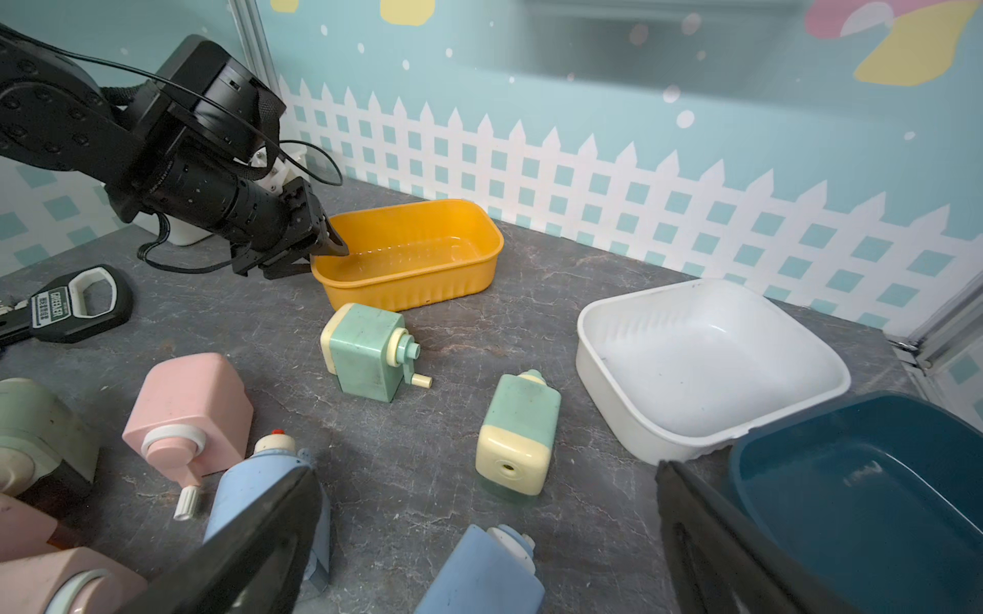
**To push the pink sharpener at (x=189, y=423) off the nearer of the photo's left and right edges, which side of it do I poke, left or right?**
Right

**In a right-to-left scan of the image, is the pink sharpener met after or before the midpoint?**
After

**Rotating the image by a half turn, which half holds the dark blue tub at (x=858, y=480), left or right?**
Left

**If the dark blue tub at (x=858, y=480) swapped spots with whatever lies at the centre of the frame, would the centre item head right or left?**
Right

